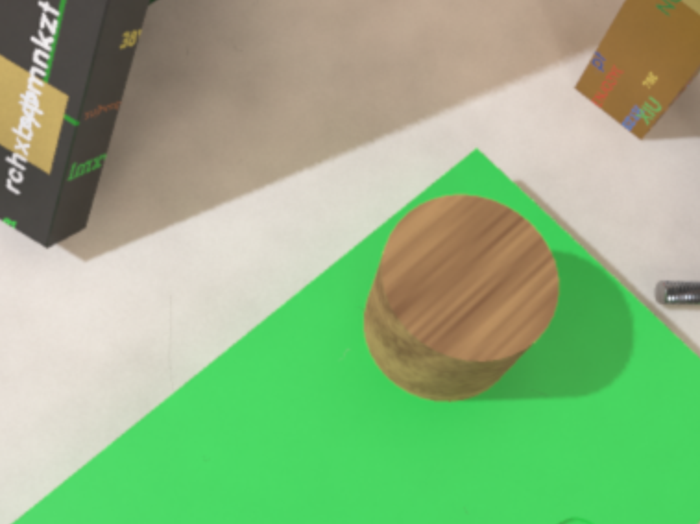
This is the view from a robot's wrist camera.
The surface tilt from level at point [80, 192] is 90 deg.
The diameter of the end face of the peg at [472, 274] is 4.4 cm.
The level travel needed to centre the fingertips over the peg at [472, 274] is 8.5 cm.
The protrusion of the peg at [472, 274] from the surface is 3.5 cm.
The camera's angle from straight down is 26 deg.
